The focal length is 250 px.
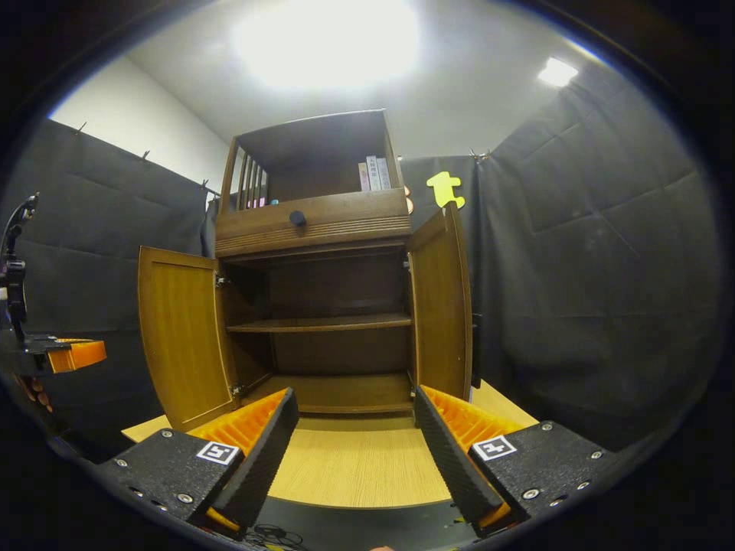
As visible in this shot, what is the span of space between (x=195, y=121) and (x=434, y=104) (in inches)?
84.52

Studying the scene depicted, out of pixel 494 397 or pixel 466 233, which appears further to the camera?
pixel 466 233

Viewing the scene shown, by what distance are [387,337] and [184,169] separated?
6.855ft

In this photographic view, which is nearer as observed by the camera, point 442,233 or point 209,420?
point 442,233

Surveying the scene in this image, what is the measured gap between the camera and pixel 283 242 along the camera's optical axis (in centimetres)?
61.3

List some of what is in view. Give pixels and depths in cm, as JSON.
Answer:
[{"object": "light wooden platform", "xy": [352, 466], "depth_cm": 40.8}, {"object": "dark knob", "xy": [297, 219], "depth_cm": 58.4}]

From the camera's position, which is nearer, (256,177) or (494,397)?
(494,397)

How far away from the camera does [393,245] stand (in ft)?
2.06

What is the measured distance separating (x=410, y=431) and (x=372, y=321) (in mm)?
389

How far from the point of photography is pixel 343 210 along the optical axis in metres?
0.63

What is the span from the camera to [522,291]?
89.8 centimetres

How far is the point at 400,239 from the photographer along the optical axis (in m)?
0.62

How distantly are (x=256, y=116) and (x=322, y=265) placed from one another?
1982 millimetres

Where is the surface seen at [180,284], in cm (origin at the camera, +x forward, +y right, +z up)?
(46.8, -44.9, -2.1)

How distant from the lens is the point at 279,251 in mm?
621

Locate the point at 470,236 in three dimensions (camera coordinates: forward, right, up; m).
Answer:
(1.277, 0.577, 0.251)

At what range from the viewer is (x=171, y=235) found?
1.07 meters

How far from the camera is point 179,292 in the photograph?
462mm
